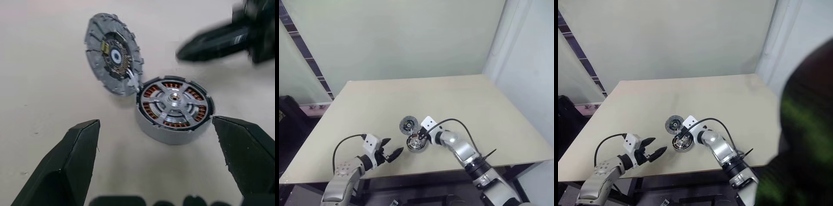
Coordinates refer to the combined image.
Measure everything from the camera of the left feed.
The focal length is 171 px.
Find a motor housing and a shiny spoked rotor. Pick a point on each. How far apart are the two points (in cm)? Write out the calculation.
Motor housing: pixel (148, 126), depth ≈ 16.5 cm
Shiny spoked rotor: pixel (174, 101), depth ≈ 18.0 cm
Offset in the image plane ≈ 3.8 cm
Depth offset = 18.0 - 16.5 = 1.5 cm
Straight-line distance = √(offset in the image plane² + depth offset²) = √(3.8² + 1.5²) = 4.1 cm
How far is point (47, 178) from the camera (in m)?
0.058
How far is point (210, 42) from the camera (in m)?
0.148
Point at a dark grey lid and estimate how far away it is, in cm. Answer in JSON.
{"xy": [114, 53], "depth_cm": 17.3}
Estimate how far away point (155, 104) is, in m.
0.179
